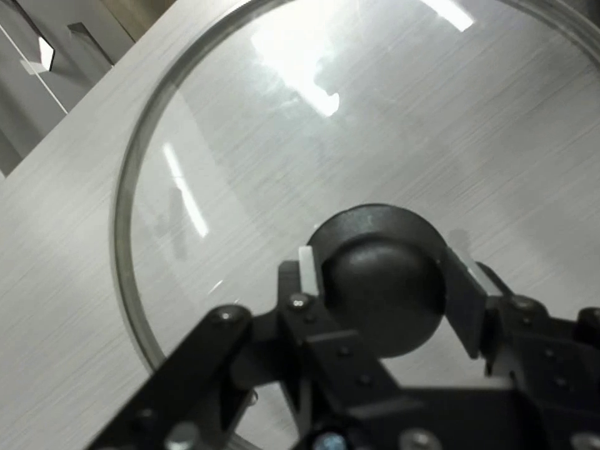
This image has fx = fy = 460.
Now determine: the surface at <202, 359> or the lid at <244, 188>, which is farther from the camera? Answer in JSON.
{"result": "lid at <244, 188>"}

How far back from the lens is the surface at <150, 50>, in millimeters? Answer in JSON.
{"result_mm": 372}

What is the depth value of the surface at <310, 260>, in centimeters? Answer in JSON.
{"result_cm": 15.4}

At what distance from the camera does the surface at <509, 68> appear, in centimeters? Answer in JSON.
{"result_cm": 31.6}

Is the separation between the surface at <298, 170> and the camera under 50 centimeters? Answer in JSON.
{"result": true}

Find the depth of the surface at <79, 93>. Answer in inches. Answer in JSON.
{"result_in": 29.7}

